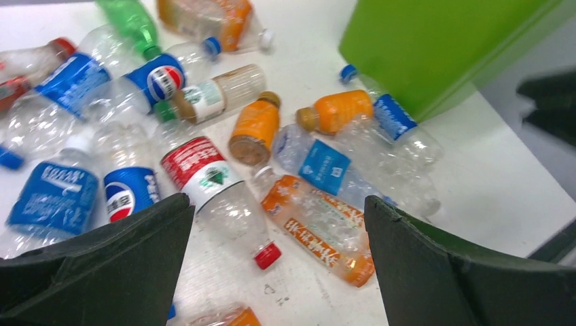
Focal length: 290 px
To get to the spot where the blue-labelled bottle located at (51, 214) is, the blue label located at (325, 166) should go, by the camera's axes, 11 in left, 2 in down and 5 in back.
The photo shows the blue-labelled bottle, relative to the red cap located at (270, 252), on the left.
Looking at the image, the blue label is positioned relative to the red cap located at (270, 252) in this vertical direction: up.
